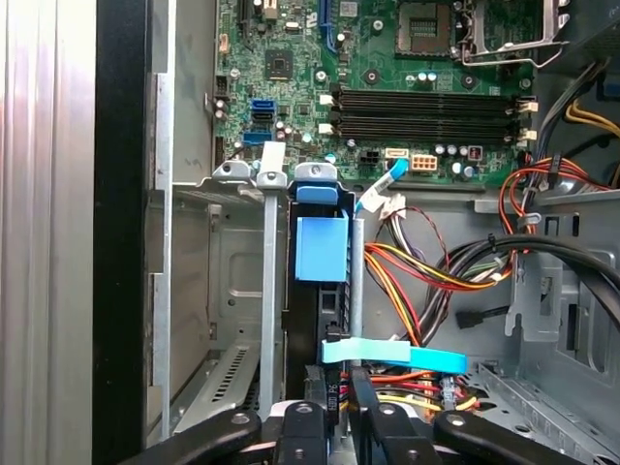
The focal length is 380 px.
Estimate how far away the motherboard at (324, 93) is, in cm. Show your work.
True size ≈ 24.4 cm
Edges: (213, 93), (531, 93)
Size in pixels = 531 - 213 = 318 px
Depth = focal length · true size / size in pixels = 380 · 24.4 / 318 = 29.2 cm
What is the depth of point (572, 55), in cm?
27.2
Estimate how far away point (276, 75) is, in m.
0.292
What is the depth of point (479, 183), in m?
0.297
